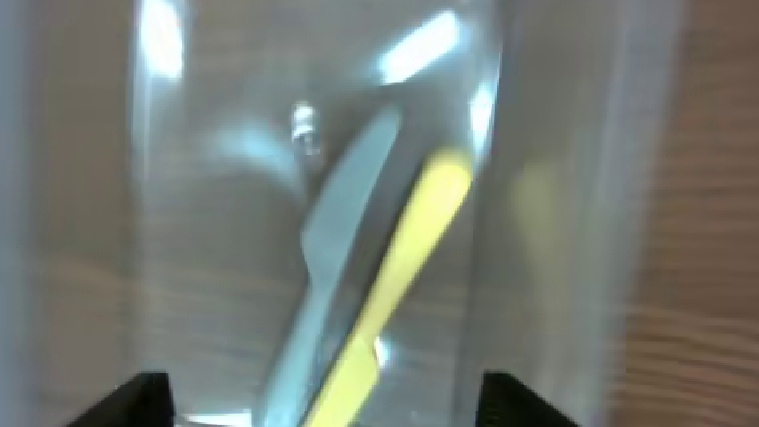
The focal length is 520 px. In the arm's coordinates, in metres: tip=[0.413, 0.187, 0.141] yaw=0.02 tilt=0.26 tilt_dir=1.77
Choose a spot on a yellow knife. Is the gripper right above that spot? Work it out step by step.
Yellow knife: pixel (395, 285)
Spot straight below the gripper: (331, 231)
Gap right in the image ≈ 0.030 m
Gap up in the image ≈ -0.025 m
Image right, in the arm's axes = (cos(yaw), sin(yaw)) = (cos(0.02), sin(0.02)) = (1.000, 0.020)
Image up, in the arm's axes = (-sin(yaw), cos(yaw)) = (-0.020, 1.000)
Move = gap right × image right + gap up × image up = 0.030 × (1.000, 0.020) + (-0.025) × (-0.020, 1.000) = (0.030, -0.024) m
New position = tip + move = (0.413, 0.187) + (0.030, -0.024) = (0.443, 0.163) m
Distance to move = √(0.030² + (-0.024)²) = 0.038 m
Lined up (within 0.02 m)? 0.038 ≥ 0.02, so no
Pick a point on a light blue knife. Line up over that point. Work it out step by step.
Light blue knife: pixel (328, 253)
Spot straight below the gripper: (331, 231)
Gap right in the image ≈ -0.001 m
Gap up in the image ≈ -0.010 m
Image right, in the arm's axes = (cos(yaw), sin(yaw)) = (cos(0.02), sin(0.02)) = (1.000, 0.020)
Image up, in the arm's axes = (-sin(yaw), cos(yaw)) = (-0.020, 1.000)
Move = gap right × image right + gap up × image up = -0.001 × (1.000, 0.020) + (-0.010) × (-0.020, 1.000) = (-0.001, -0.010) m
New position = tip + move = (0.413, 0.187) + (-0.001, -0.010) = (0.412, 0.177) m
Distance to move = √((-0.001)² + (-0.010)²) = 0.010 m
Already lined up (within 0.02 m)? 0.010 < 0.02, so yes
